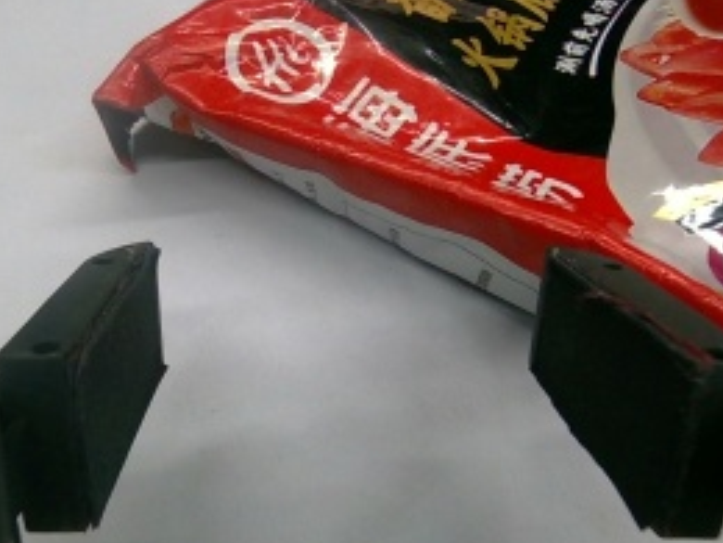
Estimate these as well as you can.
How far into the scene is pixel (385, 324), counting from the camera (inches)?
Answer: 5.3 in
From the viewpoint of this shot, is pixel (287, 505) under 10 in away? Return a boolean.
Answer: True
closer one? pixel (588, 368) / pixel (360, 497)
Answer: Pixel (588, 368)
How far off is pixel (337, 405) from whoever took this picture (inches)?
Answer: 4.9 in
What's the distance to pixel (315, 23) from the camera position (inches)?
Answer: 5.9 in
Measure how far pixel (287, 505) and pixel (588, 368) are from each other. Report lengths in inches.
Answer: 2.4 in
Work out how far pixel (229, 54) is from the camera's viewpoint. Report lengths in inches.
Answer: 5.6 in
